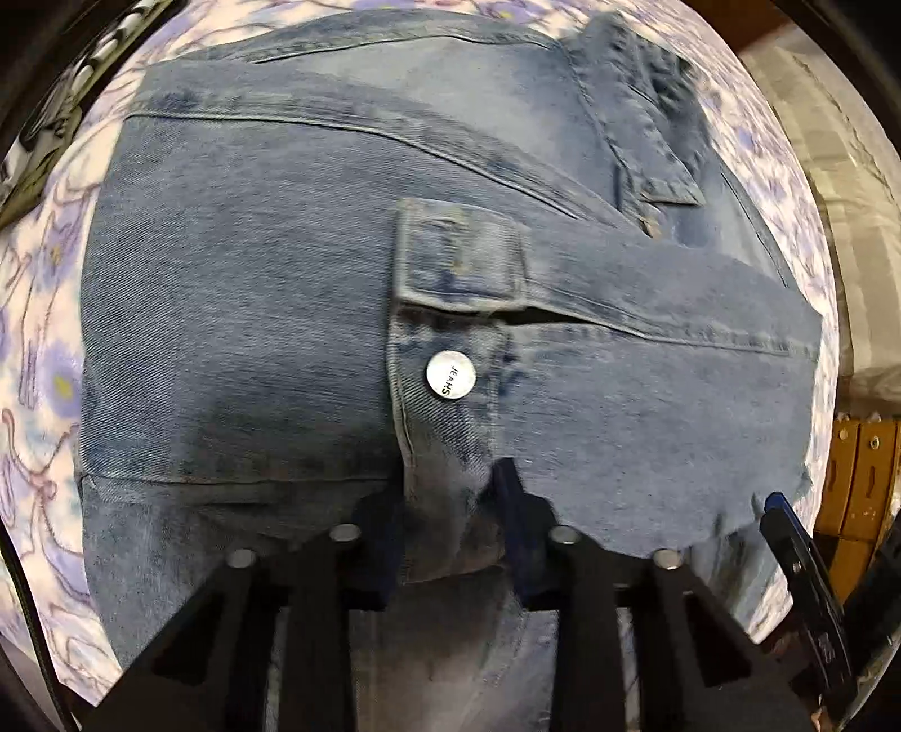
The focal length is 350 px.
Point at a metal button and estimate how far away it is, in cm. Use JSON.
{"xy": [450, 374], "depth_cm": 9.9}
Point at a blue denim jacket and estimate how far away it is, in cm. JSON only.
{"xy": [254, 316], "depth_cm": 8.8}
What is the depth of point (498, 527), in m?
0.101
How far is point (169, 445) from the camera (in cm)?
8.3
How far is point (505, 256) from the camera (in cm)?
10.5
